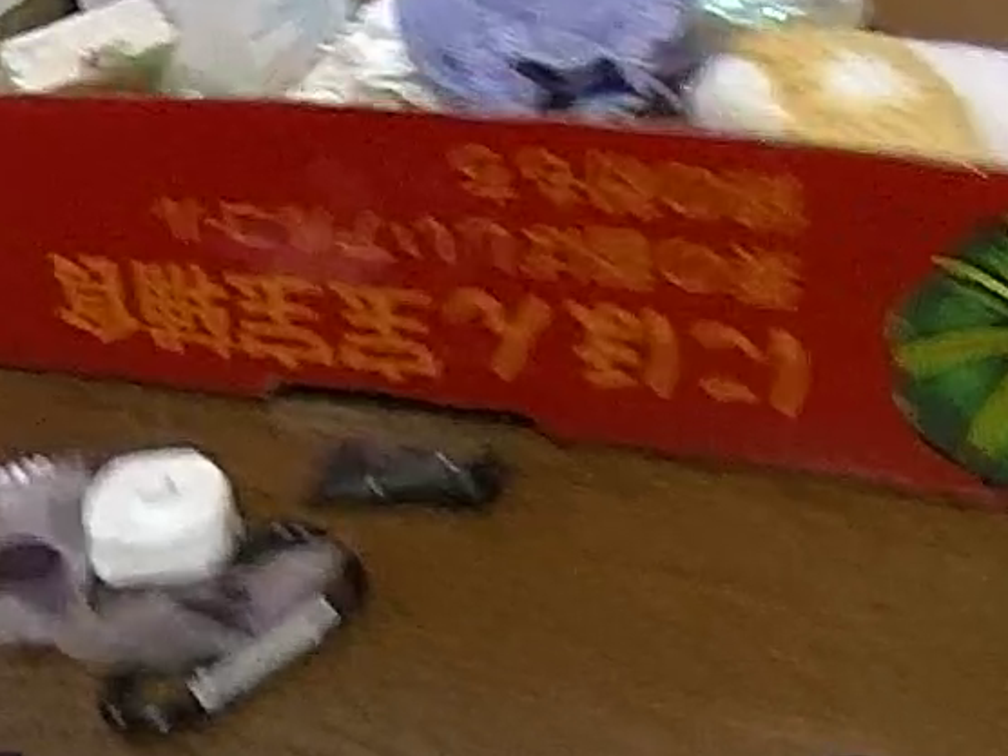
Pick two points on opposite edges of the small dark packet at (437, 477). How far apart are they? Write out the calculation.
Physical size ≈ 3.6 cm
Edge pixels: (320, 472), (507, 480)
Apparent size = √((507 − 320)² + (480 − 472)²) = 187 px
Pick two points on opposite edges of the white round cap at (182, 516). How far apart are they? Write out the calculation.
Physical size ≈ 2.8 cm
Edge pixels: (86, 526), (236, 511)
Apparent size = √((236 − 86)² + (526 − 511)²) = 151 px
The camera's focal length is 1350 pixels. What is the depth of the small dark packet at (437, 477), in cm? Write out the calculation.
Distance from the camera = focal length × physical size / apparent size = 1350 × 3.6 / 187 = 26.0 cm
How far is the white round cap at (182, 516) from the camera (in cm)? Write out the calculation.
Distance from the camera = focal length × physical size / apparent size = 1350 × 2.8 / 151 = 25.0 cm
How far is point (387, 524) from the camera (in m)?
0.252
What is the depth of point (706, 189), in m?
0.220
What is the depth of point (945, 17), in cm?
39.7
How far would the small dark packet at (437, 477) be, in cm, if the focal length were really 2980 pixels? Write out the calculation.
Distance from the camera = focal length × physical size / apparent size = 2980 × 3.6 / 187 = 57.4 cm
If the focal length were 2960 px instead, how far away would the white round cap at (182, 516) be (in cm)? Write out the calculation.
Distance from the camera = focal length × physical size / apparent size = 2960 × 2.8 / 151 = 54.9 cm
